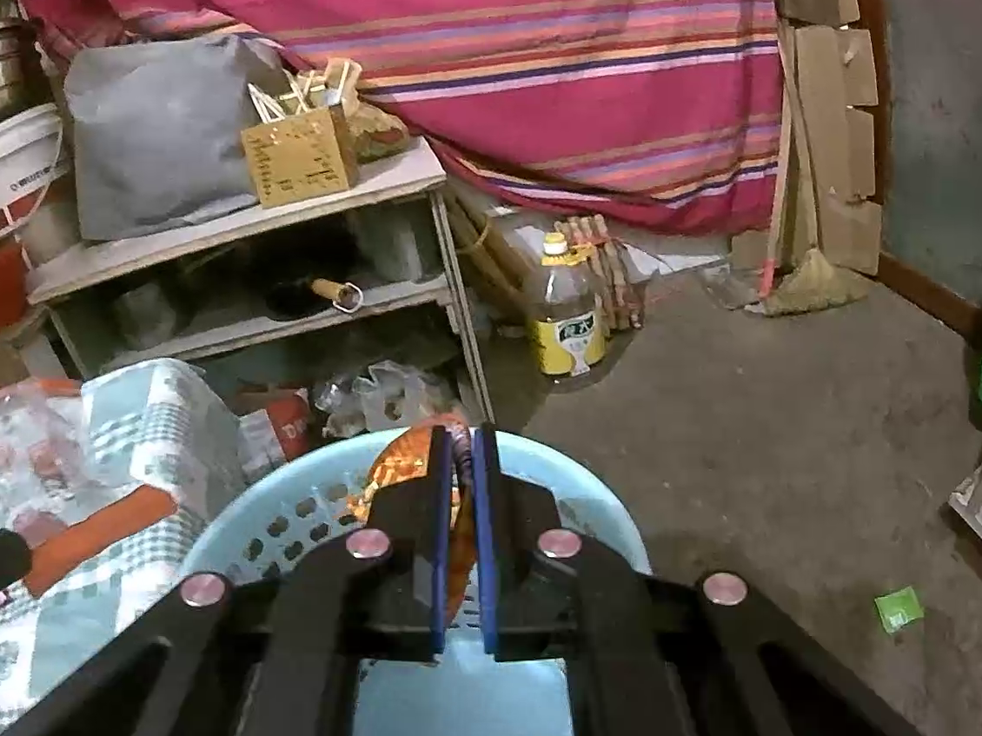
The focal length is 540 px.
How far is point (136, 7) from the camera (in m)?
0.868
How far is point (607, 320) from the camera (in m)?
1.187
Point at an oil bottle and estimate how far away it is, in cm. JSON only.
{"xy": [566, 330], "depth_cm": 107.9}
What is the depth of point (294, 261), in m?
0.996
